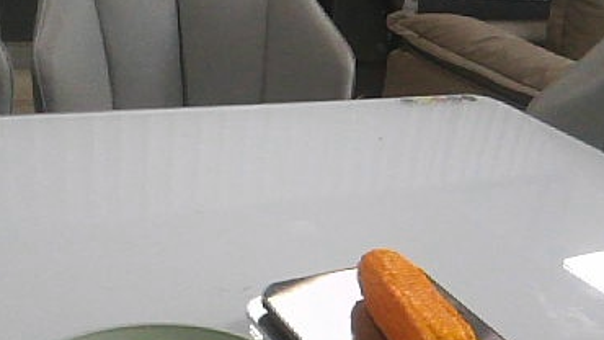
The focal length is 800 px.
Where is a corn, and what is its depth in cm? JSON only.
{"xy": [431, 339], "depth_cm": 47.6}
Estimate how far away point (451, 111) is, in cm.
110.9
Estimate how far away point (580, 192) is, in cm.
92.0
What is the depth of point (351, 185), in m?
0.835
